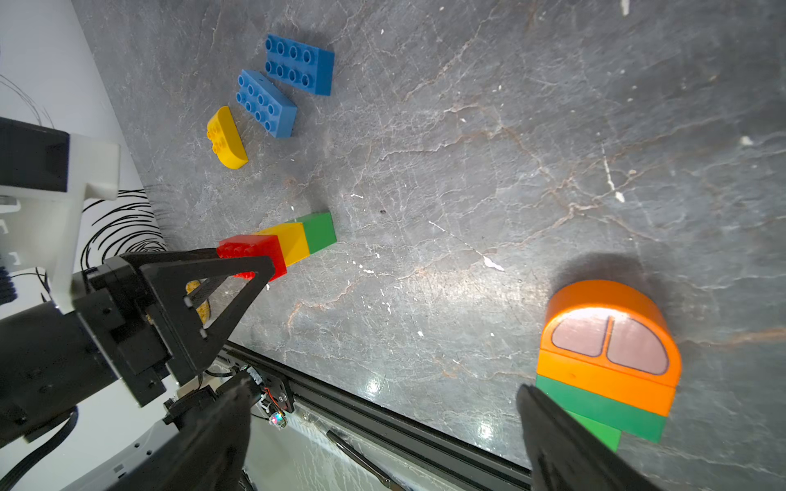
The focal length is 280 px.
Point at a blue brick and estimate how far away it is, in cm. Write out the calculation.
Position in the image: (260, 97)
Endpoints: (253, 116), (278, 90)
Size in the image = sqrt((278 - 253)^2 + (116 - 90)^2) = 36 px
True size: about 3.5 cm
Distance = focal length * true size / size in the image = 280 * 3.5 / 36 = 27.2 cm
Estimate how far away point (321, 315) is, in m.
0.360
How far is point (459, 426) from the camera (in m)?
0.283
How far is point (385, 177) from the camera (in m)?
0.243
